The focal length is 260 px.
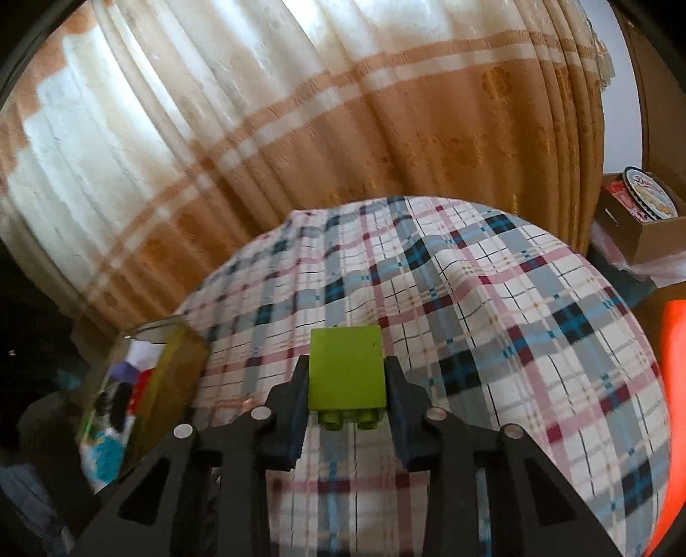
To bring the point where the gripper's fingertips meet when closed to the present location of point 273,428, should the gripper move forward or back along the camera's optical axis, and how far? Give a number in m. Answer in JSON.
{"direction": "back", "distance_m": 0.055}

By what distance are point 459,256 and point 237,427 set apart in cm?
18.1

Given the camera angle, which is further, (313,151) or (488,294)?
(313,151)

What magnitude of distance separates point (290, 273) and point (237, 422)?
224mm

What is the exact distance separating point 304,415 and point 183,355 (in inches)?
8.02

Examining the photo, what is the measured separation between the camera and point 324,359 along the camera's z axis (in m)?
0.110

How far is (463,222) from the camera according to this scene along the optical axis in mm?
210

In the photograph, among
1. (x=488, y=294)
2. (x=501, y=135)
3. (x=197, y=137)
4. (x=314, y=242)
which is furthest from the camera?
(x=501, y=135)

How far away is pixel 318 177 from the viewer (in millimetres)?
459

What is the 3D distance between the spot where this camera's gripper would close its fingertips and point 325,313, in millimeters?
99

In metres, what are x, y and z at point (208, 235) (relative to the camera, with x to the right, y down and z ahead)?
(-0.344, -0.151, 0.583)

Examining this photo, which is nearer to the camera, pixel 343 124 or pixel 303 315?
pixel 303 315

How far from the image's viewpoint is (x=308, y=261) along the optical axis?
0.914 ft

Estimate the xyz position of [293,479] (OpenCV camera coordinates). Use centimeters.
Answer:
(-3.3, 11.7, 13.5)

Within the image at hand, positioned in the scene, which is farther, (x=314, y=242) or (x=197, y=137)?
(x=197, y=137)

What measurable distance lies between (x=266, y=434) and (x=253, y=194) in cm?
52.1

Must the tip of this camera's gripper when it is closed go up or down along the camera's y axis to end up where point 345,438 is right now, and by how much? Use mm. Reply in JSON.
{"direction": "down", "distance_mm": 50}

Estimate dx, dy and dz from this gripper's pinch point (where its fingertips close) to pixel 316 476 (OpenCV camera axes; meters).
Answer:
(-0.019, 0.073, 0.002)

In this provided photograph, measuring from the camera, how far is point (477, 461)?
2.47 inches

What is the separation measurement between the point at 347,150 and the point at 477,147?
0.296 m

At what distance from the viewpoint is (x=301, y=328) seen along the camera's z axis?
0.733 ft

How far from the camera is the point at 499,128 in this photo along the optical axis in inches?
17.10

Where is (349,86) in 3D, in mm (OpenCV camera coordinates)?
(7, -363, 353)

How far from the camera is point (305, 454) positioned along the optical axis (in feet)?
0.474

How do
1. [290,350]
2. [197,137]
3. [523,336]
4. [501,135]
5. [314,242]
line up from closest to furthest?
1. [523,336]
2. [290,350]
3. [314,242]
4. [197,137]
5. [501,135]

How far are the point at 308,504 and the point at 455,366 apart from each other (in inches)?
4.79

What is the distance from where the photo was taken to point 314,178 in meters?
0.460
